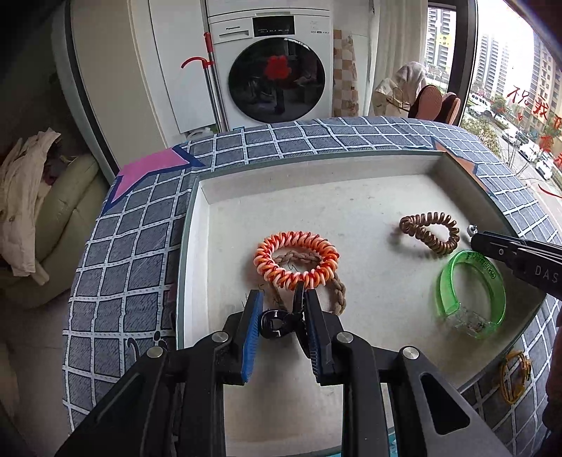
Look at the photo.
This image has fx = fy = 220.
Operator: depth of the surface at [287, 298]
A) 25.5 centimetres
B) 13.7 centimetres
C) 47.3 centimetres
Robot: B
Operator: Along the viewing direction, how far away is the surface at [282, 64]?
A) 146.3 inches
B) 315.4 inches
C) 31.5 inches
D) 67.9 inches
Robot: C
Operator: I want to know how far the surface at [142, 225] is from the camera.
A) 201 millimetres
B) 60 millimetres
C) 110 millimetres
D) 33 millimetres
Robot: A
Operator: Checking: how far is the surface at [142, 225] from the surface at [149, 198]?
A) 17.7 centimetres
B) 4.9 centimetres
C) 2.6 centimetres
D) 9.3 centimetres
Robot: B
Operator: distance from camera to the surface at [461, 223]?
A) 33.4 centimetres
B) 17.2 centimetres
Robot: B
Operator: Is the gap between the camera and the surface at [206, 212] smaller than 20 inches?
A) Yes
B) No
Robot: A
